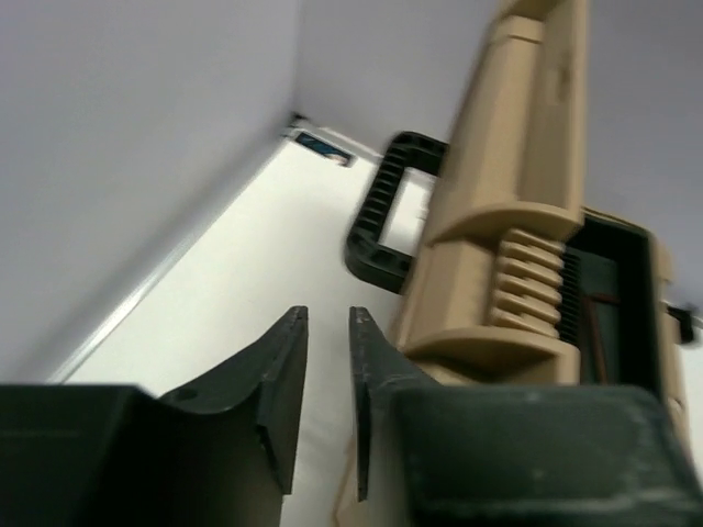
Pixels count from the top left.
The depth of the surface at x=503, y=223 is 158mm.
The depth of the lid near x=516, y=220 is 155mm.
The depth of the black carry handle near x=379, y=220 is 291mm.
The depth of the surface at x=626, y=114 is 537mm.
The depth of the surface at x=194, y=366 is 514mm.
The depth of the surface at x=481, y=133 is 211mm.
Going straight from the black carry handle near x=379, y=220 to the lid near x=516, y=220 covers 142mm.
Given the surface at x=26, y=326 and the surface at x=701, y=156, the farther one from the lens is the surface at x=701, y=156.
